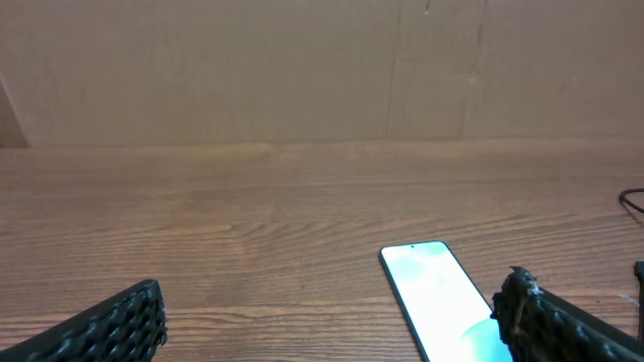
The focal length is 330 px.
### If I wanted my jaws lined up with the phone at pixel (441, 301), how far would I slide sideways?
About 10.4 centimetres right.

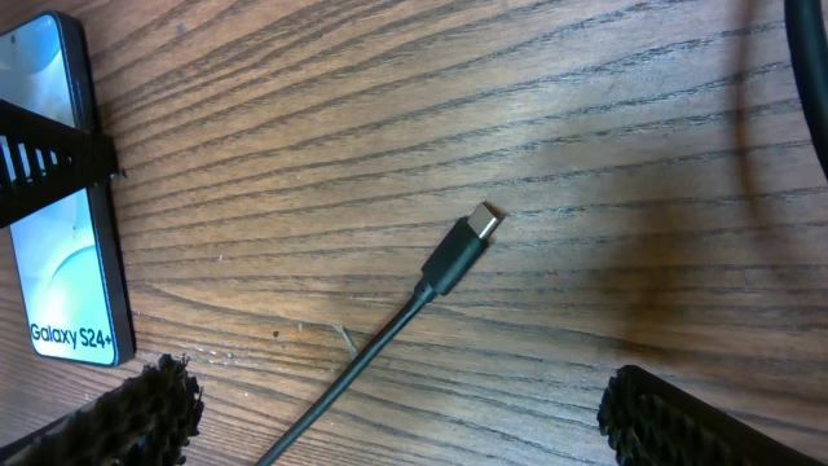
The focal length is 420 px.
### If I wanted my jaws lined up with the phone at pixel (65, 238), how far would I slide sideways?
About 15.6 centimetres left.

